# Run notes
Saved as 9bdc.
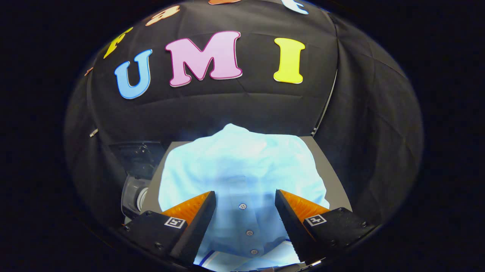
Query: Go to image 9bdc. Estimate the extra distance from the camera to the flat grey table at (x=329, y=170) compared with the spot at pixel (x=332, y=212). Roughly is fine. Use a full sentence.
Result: The distance from the camera to the flat grey table at (x=329, y=170) exceeds that to the spot at pixel (x=332, y=212) by 14 cm.
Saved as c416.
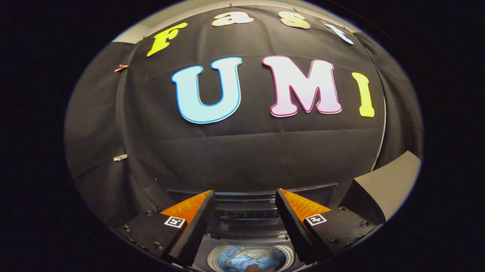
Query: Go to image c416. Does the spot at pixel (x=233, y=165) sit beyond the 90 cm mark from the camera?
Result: no
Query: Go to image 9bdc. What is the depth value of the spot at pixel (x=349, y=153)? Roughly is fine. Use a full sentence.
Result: From where the picture was taken, the spot at pixel (x=349, y=153) is about 57 cm away.
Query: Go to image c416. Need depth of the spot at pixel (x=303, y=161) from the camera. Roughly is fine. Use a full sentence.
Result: Relative to the camera, the spot at pixel (x=303, y=161) sits at a depth of 52 cm.
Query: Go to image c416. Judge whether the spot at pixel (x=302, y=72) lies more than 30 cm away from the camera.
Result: yes
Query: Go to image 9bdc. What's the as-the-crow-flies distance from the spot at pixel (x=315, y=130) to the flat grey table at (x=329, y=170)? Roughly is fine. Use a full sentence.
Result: Between the spot at pixel (x=315, y=130) and the flat grey table at (x=329, y=170), the distance is 69 cm.
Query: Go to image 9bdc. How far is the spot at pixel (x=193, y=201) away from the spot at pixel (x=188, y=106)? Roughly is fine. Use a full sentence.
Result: The segment joining the spot at pixel (x=193, y=201) and the spot at pixel (x=188, y=106) has a length of 58 cm.
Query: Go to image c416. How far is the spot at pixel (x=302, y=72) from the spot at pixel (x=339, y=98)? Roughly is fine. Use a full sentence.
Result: The estimated distance from the spot at pixel (x=339, y=98) to the spot at pixel (x=302, y=72) is 23 cm.
